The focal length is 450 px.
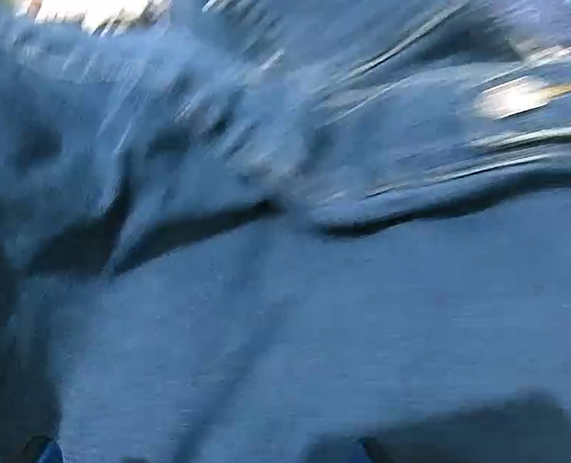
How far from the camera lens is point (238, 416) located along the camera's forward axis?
129mm

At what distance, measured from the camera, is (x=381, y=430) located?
0.379 ft

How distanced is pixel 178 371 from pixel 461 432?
9.2 cm

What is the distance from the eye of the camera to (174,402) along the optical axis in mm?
134

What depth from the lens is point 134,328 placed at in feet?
0.489

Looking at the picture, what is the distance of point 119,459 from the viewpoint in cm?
12.6

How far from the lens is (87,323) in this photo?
15.0 cm

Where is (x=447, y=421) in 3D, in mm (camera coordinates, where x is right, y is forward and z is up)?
(47, 111, -49)

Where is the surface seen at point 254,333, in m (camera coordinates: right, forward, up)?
(-0.010, 0.143, -0.033)

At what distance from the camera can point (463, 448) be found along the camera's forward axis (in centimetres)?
10.5

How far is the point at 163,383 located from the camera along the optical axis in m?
0.138

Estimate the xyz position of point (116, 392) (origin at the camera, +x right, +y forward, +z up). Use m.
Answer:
(-0.057, 0.138, -0.054)

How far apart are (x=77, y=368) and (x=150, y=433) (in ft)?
0.124

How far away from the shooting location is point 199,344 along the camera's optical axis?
5.66 inches
